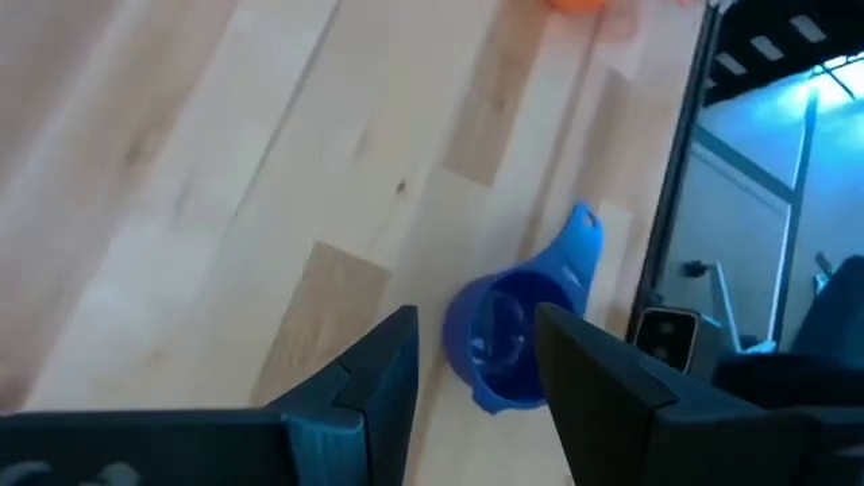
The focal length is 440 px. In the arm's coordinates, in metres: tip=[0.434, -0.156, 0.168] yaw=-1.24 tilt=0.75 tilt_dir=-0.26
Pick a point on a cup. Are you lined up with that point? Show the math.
Cup: at (506, 336)
Going straight down, the gripper lands at: (329, 343)
Error right in the image: about 0.104 m
Error up in the image: about 0.005 m
Image right, in the arm's axes = (cos(yaw), sin(yaw)) = (cos(-1.24), sin(-1.24)) = (0.325, -0.946)
Image up, in the arm's axes = (-sin(yaw), cos(yaw)) = (0.946, 0.325)
Move = error right * image right + error up * image up = 0.104 * (0.325, -0.946) + 0.005 * (0.946, 0.325) = (0.039, -0.097) m
New position = tip + move = (0.434, -0.156) + (0.039, -0.097) = (0.473, -0.253) m
Length of the move = sqrt(0.039^2 + (-0.097)^2) = 0.105 m
Lined up (within 0.02 m)? 0.105 >= 0.02, so no
